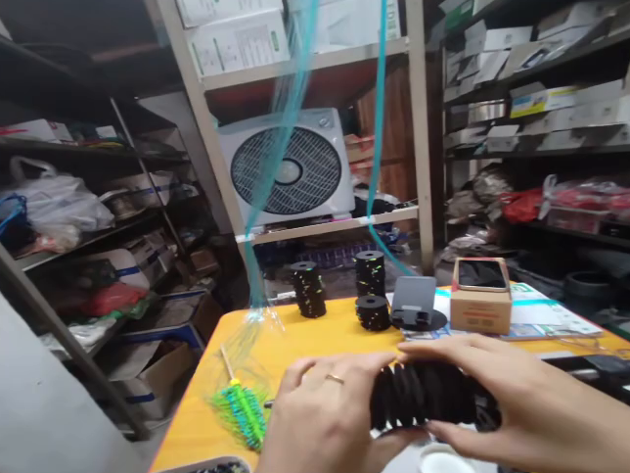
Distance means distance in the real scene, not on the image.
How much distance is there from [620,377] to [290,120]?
1.845ft

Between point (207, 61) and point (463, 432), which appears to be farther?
point (207, 61)

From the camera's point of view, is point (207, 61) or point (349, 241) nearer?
point (207, 61)

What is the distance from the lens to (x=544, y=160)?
4.781ft

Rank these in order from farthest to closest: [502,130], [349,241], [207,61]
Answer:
[502,130], [349,241], [207,61]

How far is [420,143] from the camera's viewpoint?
2.339 ft

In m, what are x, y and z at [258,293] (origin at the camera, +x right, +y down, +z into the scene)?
(-0.135, 0.181, 0.713)

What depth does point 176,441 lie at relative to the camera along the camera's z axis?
14.24 inches

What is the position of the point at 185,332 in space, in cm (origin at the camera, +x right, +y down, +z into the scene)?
(-55.2, 54.3, 122.6)

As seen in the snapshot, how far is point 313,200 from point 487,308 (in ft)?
1.588

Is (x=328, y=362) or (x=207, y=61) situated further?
(x=207, y=61)

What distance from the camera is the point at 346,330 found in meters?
0.594

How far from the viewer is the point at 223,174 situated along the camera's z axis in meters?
0.685

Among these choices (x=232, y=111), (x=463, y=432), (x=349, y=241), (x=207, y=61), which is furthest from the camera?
(x=349, y=241)

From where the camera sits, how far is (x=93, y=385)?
2.780 feet

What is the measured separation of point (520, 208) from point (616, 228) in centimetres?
35.5

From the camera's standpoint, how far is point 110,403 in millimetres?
889

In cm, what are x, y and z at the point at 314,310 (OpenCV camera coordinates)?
(-0.4, 21.0, 65.2)

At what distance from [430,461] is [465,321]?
0.988ft

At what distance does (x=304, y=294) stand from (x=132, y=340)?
1081 millimetres

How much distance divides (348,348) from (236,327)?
0.254m

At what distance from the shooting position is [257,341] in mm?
577

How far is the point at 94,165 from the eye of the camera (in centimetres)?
196.8
